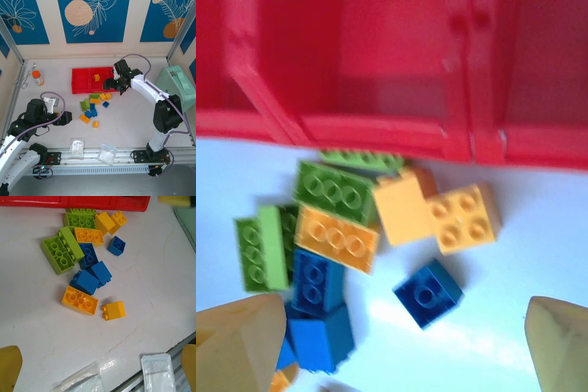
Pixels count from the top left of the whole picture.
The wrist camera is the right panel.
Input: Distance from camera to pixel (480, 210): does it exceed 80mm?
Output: Yep
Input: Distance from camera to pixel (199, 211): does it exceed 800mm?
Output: Nope
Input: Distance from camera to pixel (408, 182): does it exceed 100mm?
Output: Yep
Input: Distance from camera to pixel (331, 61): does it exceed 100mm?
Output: Yep
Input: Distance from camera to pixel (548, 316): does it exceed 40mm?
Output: Yep
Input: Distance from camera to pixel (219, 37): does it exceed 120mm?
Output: Yep
